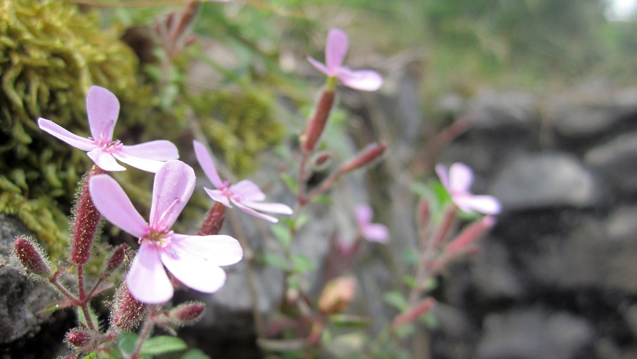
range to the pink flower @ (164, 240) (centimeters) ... 3.8
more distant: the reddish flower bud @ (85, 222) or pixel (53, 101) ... pixel (53, 101)
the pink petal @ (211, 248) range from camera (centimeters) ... 3.9
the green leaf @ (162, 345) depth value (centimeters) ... 4.8
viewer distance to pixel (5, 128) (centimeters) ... 5.5
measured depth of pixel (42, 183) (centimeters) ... 5.7
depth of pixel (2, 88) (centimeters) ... 5.6
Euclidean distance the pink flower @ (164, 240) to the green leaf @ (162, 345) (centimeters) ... 1.8
